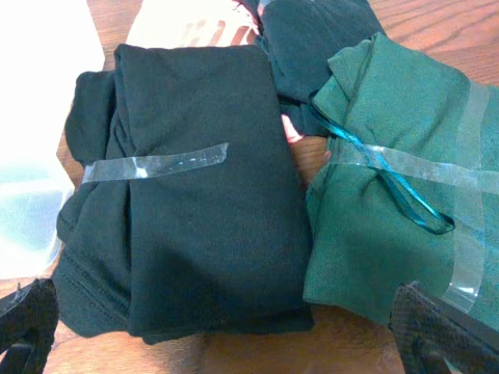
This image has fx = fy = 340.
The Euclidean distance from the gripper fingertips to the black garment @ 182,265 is 0.08 metres.
